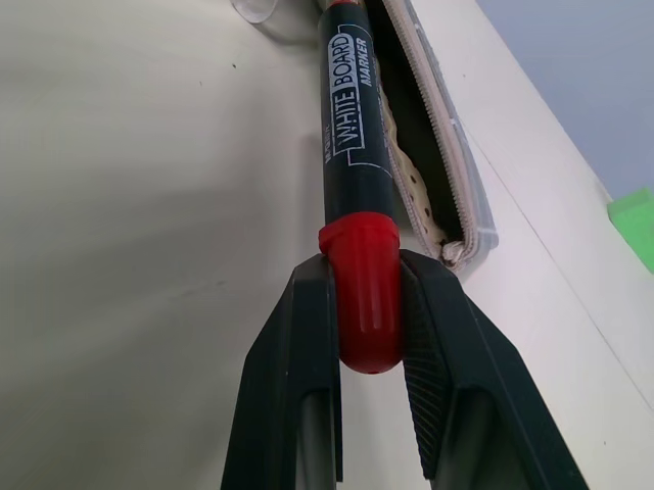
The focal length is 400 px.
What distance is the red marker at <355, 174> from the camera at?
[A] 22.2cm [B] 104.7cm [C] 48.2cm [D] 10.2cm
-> [D]
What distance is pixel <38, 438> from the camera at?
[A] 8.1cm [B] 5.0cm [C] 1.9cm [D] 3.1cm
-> [A]
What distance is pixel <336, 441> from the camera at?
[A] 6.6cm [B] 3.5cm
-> [A]
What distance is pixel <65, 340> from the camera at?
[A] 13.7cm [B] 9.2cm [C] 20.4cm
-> [B]
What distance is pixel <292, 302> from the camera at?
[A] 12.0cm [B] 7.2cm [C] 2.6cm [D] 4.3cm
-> [B]
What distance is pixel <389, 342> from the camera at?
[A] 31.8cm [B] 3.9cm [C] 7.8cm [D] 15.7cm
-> [C]
